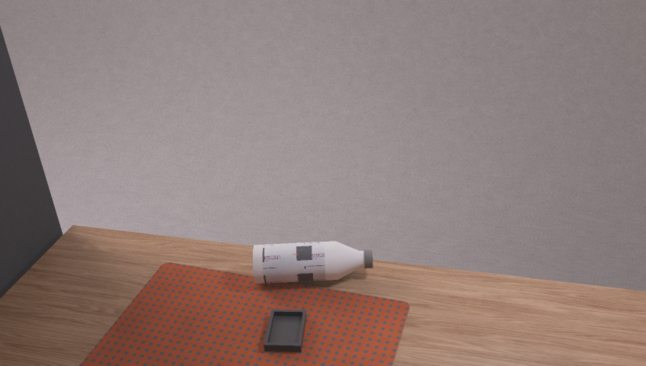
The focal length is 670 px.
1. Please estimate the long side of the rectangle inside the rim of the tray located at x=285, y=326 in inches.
2.5
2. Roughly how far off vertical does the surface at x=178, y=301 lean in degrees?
90
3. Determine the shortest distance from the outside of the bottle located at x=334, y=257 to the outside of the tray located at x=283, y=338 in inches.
2.3
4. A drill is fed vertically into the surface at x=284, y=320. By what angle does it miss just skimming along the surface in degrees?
90
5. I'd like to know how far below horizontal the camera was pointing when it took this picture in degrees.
31
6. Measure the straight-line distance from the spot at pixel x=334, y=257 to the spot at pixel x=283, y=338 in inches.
6.0
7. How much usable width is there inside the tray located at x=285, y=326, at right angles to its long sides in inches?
1.7
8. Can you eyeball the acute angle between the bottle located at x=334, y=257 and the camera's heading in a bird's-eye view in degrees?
89
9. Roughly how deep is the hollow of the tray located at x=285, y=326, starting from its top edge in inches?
0.3
